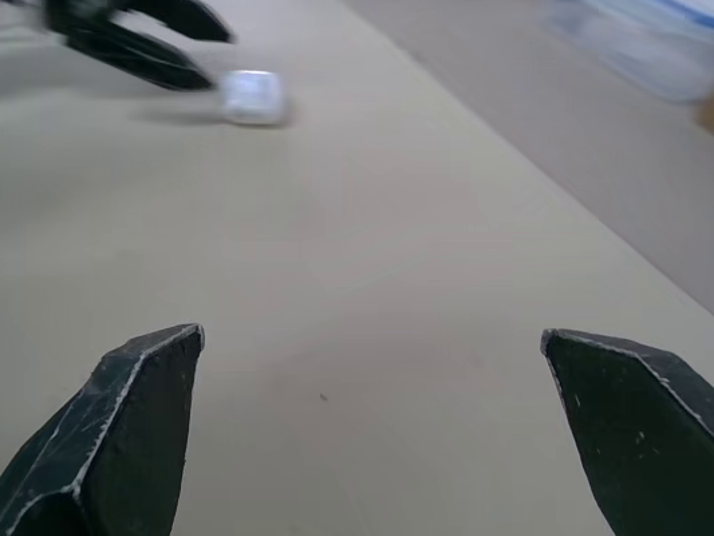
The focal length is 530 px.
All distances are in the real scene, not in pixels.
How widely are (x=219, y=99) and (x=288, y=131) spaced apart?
57 mm

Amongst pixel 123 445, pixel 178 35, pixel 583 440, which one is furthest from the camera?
pixel 178 35

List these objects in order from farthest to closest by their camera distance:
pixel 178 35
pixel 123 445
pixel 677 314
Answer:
pixel 178 35 → pixel 677 314 → pixel 123 445

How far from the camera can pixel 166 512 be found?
7.5 cm

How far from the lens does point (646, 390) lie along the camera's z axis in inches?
2.83

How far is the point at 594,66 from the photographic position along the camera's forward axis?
48.9cm

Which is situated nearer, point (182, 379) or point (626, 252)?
point (182, 379)

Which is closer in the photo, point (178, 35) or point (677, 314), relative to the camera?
point (677, 314)

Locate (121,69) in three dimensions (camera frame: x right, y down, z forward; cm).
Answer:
(-14.9, -12.5, 32.8)

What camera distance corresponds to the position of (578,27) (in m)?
0.500

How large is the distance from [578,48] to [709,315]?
1.064 ft

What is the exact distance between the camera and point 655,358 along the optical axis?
7.4cm

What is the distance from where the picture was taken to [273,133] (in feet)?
1.098

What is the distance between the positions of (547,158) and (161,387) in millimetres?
344

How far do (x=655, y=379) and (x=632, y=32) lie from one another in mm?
471

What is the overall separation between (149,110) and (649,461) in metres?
0.339

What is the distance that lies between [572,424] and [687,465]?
0.090ft

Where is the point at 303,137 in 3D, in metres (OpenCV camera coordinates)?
(-0.035, -0.083, 0.337)

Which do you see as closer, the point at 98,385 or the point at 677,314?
the point at 98,385

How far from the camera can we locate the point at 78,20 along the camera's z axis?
308mm

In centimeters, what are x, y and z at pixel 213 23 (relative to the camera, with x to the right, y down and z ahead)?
(-10.1, -17.2, 37.0)

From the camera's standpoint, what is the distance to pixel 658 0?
41.6cm

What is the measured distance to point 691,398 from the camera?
6.7 centimetres
